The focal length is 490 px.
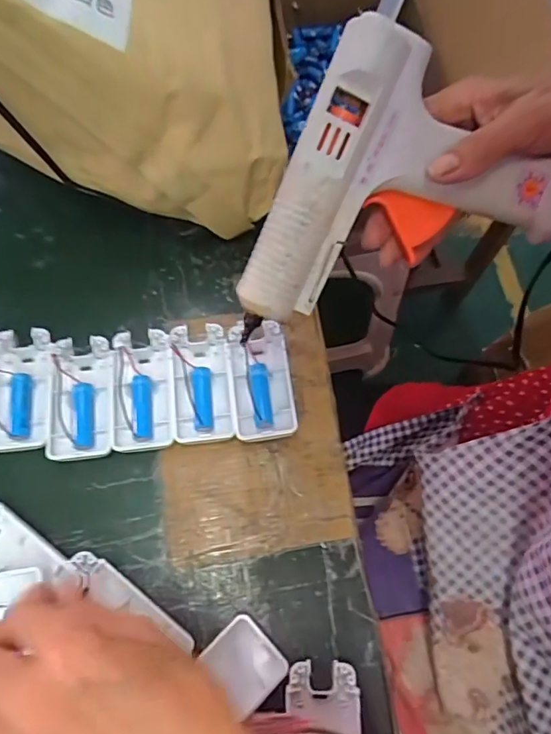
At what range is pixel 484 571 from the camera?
35.8 cm

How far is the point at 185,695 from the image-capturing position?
0.674 ft

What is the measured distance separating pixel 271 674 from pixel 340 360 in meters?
0.75

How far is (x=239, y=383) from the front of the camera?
380 millimetres

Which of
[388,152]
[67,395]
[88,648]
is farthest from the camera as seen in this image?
[67,395]

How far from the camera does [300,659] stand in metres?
0.32

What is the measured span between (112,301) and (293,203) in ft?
0.65

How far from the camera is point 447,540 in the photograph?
0.36 m

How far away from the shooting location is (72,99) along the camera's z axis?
313 millimetres

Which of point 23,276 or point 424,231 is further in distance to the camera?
point 23,276

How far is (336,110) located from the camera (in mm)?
271

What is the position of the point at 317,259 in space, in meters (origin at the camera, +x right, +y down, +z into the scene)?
(0.025, -0.065, 0.295)

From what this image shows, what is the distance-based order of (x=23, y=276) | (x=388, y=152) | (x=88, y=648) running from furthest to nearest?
(x=23, y=276), (x=388, y=152), (x=88, y=648)

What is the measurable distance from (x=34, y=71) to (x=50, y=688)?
1.075ft

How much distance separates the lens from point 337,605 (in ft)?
1.09

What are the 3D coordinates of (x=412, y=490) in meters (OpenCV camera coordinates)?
(0.128, 0.115, 0.458)

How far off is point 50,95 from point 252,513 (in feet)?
1.01

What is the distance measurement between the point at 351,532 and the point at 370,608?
1.97 inches

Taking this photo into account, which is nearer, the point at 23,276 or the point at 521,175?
the point at 521,175

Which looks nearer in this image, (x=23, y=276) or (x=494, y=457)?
(x=494, y=457)

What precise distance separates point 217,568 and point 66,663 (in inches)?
5.87

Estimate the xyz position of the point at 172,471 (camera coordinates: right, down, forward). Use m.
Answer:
(-0.076, 0.077, 0.361)

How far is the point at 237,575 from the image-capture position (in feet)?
1.10
